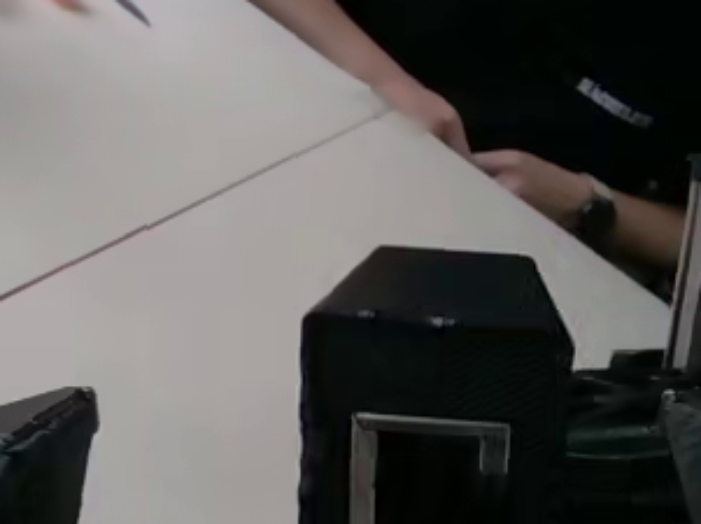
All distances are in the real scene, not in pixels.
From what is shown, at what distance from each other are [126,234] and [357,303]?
25.8 centimetres

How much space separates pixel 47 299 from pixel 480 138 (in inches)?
26.97

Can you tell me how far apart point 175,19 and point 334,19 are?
1.022 ft

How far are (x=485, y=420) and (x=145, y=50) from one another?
0.453 meters

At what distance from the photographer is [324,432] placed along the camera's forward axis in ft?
0.299

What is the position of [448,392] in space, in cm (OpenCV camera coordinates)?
(1.0, 1.3, 9.1)

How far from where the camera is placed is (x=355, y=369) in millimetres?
90

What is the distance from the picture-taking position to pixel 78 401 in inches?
3.89

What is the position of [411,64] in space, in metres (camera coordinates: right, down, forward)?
(0.056, -0.186, 0.898)

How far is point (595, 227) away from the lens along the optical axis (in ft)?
2.883

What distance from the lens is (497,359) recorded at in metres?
0.089

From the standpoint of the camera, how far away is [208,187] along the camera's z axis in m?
0.410

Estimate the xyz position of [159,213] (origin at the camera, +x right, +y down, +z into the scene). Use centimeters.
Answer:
(-7.6, -1.9, 36.2)

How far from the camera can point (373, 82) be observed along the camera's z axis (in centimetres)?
84.4

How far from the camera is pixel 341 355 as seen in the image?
9.0cm

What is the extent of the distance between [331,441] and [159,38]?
47.9 cm

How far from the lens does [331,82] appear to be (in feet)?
2.233
